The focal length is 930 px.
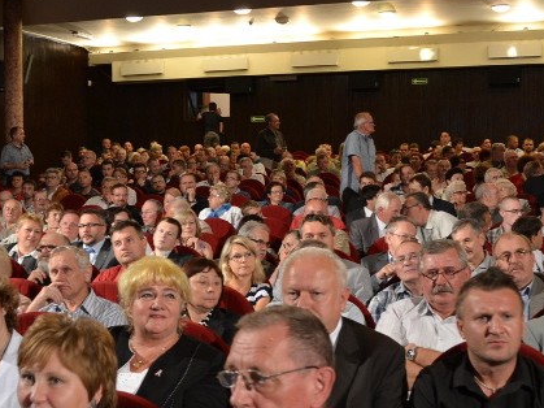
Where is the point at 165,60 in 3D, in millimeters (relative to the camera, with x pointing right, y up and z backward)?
(-2065, 2779, -17969)

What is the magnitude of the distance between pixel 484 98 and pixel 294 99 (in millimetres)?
3622

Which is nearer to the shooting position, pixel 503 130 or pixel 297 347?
pixel 297 347

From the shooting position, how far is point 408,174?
9.47 meters

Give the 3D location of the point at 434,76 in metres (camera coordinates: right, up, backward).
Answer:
(3.04, 2.40, -17.50)

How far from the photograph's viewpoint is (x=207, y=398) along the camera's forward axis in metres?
2.77

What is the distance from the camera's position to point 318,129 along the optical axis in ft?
59.6

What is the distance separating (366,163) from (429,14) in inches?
224

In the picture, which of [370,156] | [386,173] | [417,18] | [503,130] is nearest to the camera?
[370,156]

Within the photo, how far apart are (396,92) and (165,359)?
15218mm

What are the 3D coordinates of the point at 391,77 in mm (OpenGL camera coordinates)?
(2263, 2400, -17672)

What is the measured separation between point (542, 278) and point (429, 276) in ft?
2.80

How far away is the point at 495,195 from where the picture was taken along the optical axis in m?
7.73

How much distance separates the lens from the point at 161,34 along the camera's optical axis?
1565 centimetres

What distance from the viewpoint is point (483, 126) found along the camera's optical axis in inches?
682

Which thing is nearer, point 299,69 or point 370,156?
point 370,156

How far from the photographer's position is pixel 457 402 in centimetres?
266

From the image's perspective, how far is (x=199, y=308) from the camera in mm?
3997

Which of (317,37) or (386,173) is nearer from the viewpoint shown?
(386,173)

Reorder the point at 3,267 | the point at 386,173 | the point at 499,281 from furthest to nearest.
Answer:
the point at 386,173 → the point at 3,267 → the point at 499,281

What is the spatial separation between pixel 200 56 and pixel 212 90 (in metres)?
0.75

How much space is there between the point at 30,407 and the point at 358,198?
671 cm

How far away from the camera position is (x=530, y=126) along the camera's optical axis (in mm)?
17128
